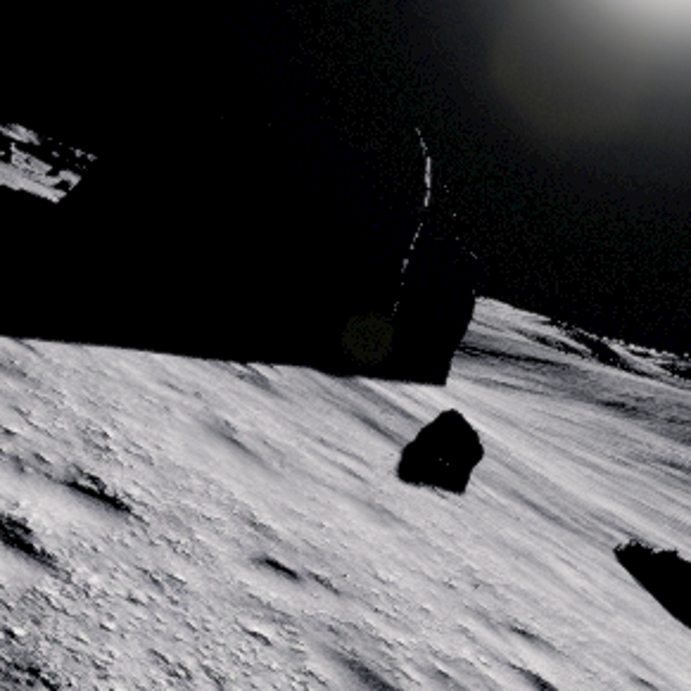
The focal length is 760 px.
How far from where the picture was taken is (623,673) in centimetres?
710

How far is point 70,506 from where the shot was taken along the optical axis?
450cm

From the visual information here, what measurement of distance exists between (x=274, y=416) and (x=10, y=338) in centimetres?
386

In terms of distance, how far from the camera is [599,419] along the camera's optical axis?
181ft

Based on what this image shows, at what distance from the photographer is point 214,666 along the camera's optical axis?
3.61 meters

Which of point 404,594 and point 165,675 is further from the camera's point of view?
point 404,594

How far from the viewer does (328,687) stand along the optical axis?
157 inches

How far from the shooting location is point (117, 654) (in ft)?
10.7

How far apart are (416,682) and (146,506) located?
2166mm

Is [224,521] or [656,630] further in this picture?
[656,630]

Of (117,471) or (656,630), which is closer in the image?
(117,471)

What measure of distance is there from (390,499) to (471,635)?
10.1 ft

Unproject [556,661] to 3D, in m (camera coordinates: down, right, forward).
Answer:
(2.78, 1.83, 6.45)

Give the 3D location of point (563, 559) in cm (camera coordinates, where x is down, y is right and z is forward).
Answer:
(329, 325, 1137)

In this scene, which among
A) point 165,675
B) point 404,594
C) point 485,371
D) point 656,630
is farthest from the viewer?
point 485,371

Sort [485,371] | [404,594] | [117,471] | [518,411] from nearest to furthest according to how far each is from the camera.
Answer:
[117,471] → [404,594] → [518,411] → [485,371]

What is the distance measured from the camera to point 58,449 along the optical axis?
17.3 ft

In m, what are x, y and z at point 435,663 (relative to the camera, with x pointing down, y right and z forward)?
(2.23, 0.62, 5.07)

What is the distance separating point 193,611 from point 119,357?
5.48 metres

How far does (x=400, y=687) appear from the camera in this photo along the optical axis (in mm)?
4437

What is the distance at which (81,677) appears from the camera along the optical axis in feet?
9.75

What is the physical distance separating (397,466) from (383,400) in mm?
7471

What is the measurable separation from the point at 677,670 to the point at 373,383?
12842 mm
